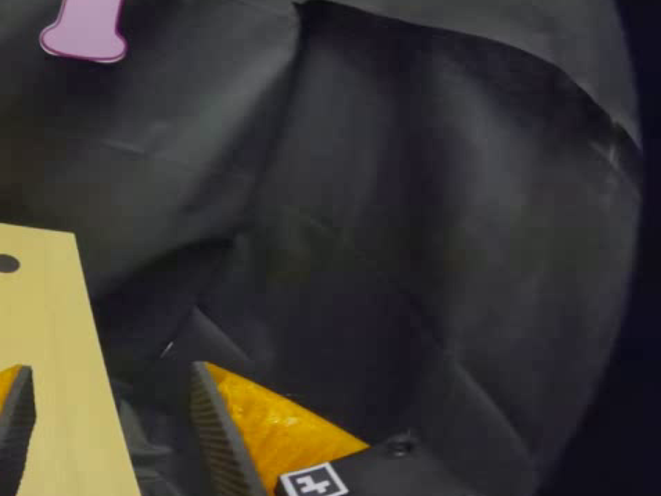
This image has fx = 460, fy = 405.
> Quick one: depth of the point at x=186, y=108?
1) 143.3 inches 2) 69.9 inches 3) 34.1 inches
3)
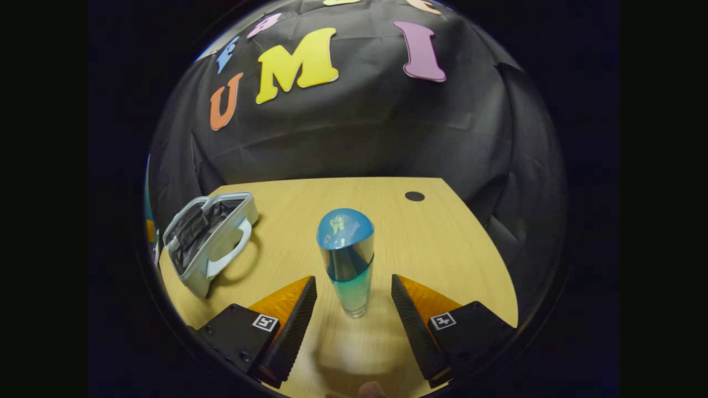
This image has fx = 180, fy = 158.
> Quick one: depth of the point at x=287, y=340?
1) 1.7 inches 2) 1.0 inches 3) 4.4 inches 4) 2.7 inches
4)
